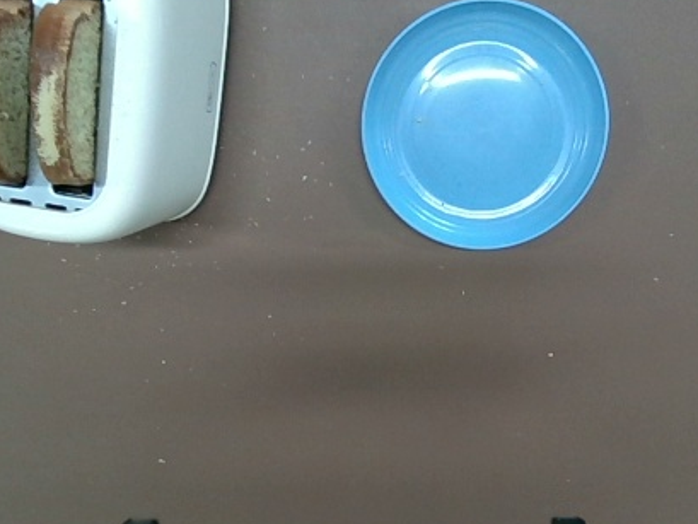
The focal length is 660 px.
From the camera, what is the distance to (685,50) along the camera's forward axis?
0.523m

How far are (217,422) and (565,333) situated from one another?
0.333m

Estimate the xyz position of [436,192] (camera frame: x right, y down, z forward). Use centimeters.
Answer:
(7.4, -5.9, 55.8)

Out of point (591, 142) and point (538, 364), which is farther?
point (538, 364)

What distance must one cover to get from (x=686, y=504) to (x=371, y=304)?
36.6cm

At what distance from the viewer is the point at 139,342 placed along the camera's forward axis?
2.022ft

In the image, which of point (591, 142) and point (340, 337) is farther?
point (340, 337)

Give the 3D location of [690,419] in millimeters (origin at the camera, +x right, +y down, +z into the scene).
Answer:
(320, 147, 590)

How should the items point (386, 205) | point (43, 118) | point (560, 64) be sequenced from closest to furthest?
1. point (43, 118)
2. point (560, 64)
3. point (386, 205)

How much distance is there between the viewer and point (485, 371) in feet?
1.956

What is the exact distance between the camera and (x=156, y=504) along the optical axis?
652 millimetres

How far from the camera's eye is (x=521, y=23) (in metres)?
0.513

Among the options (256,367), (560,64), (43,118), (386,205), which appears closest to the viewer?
(43,118)

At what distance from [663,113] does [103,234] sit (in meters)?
0.443

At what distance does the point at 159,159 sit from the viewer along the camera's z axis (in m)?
0.440

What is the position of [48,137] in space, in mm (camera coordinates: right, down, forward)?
(-164, -68, 376)

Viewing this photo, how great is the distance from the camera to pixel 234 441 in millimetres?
631

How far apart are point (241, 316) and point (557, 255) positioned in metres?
0.286

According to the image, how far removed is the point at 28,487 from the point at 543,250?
54.1 centimetres

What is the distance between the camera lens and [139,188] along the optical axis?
0.429 metres

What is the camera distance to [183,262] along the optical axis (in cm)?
59.6

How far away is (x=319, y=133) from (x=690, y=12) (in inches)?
12.48

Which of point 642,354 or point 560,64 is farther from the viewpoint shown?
point 642,354
